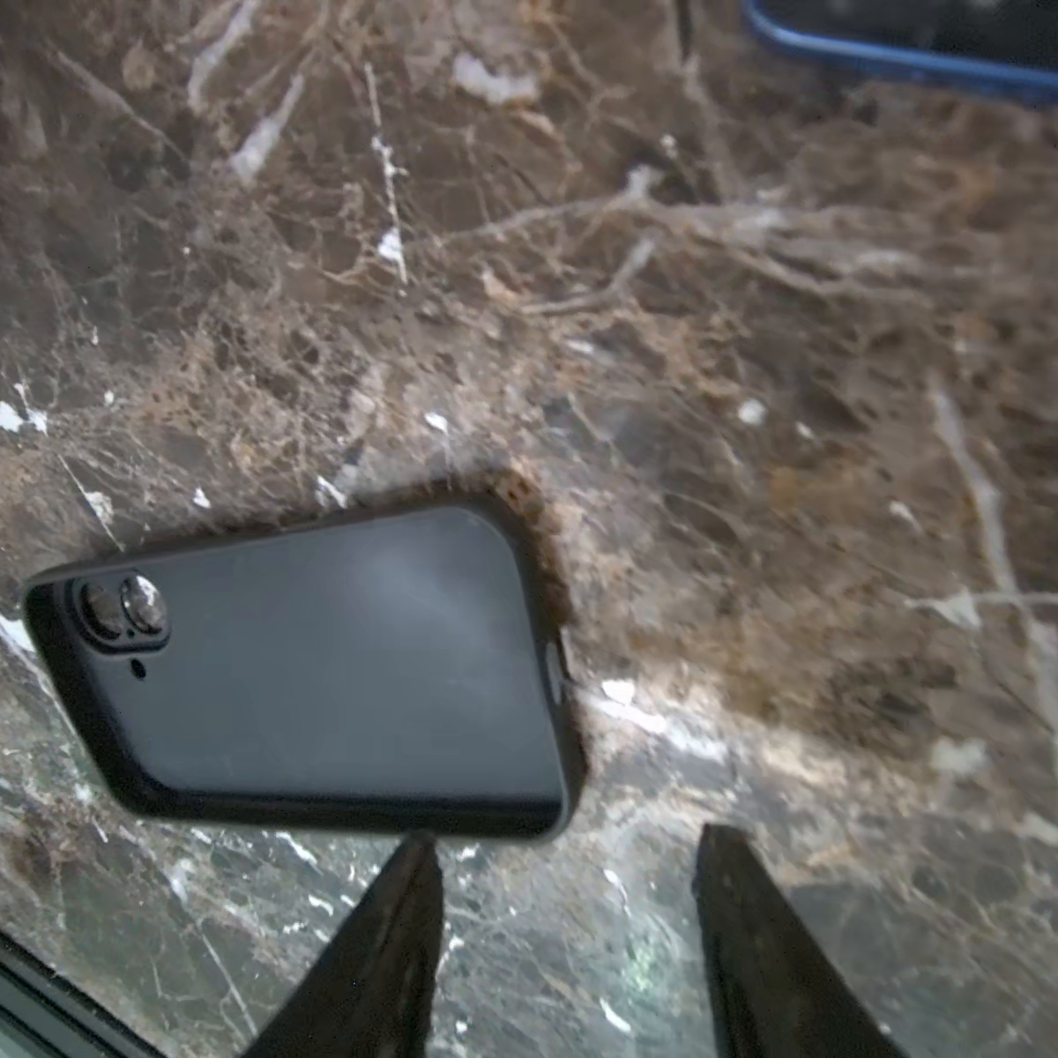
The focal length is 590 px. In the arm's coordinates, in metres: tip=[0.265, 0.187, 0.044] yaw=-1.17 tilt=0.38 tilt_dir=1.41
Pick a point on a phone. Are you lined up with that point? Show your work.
Phone: at (321, 668)
Going straight down, the gripper lands at: (616, 736)
Offset right in the picture ≈ -0.075 m
Offset up in the picture ≈ 0.002 m
Picture right, in the arm's axes = (cos(yaw), sin(yaw)) = (cos(-1.17), sin(-1.17)) = (0.390, -0.921)
Picture up, in the arm's axes = (-sin(yaw), cos(yaw)) = (0.921, 0.390)
Move = offset right × picture right + offset up × picture up = -0.075 × (0.390, -0.921) + 0.002 × (0.921, 0.390) = (-0.027, 0.070) m
Goal = tip + move = (0.265, 0.187) + (-0.027, 0.070) = (0.238, 0.257) m
Length of the move = √((-0.027)² + 0.070²) = 0.075 m
Lined up (within 0.02 m)? 0.075 ≥ 0.02, so no
